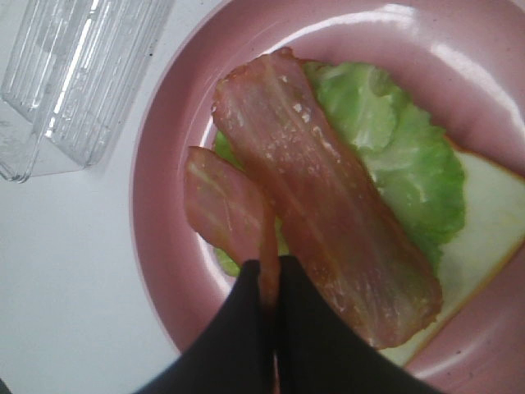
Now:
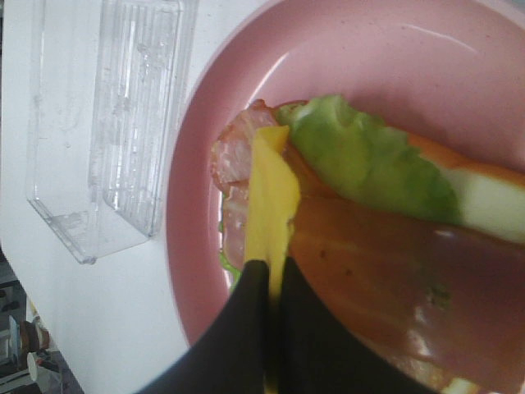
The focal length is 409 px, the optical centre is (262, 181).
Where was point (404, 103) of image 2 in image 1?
[418, 88]
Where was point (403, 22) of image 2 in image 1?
[440, 17]
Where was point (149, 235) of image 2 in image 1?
[86, 164]
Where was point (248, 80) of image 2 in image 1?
[262, 27]
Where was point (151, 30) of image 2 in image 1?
out of view
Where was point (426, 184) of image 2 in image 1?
[441, 161]
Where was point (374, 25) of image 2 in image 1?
[412, 11]
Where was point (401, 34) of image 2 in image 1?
[434, 27]
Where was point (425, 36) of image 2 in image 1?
[456, 35]
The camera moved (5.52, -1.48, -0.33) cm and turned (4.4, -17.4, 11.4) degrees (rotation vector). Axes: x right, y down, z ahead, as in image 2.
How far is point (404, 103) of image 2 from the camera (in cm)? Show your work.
Match in image 1: (418, 88)
Lens distortion: small
Corrected for the turn = (418, 88) rotated by (-4.4, 17.4, -11.4) degrees = (555, 60)
Disparity in x = 555 - 404 = 151 px
Pixels from centre = 555 - 262 = 293 px
Depth = (focal length * move right - pixels from centre * move ahead) / disparity = (409 * 5.52 - 293 * (-0.33)) / 151 = (2257.68 - (-96.69)) / 151 = 2354.37 / 151 = 15.6 cm
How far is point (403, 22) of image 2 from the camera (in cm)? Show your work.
Match in image 1: (440, 17)
Lens distortion: small
Corrected for the turn = (440, 17) rotated by (-4.4, 17.4, -11.4) degrees = (563, -25)
Disparity in x = 563 - 403 = 160 px
Pixels from centre = 563 - 262 = 301 px
Depth = (focal length * move right - pixels from centre * move ahead) / disparity = (409 * 5.52 - 301 * (-0.33)) / 160 = (2257.68 - (-99.33)) / 160 = 2357.01 / 160 = 14.7 cm
